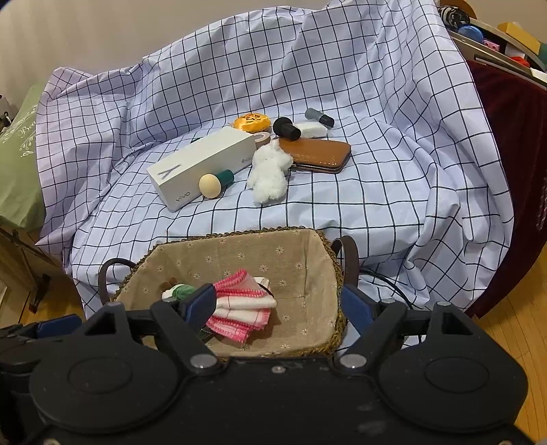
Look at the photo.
Measured from the camera, the white bear at <268, 174> is 0.348 meters away.
The black-capped bottle at <287, 128> appears at a camera distance of 0.425 meters.
Taking depth into account, the pink-edged cloth at <246, 312> and the wallet at <317, 152> are 0.268 meters apart.
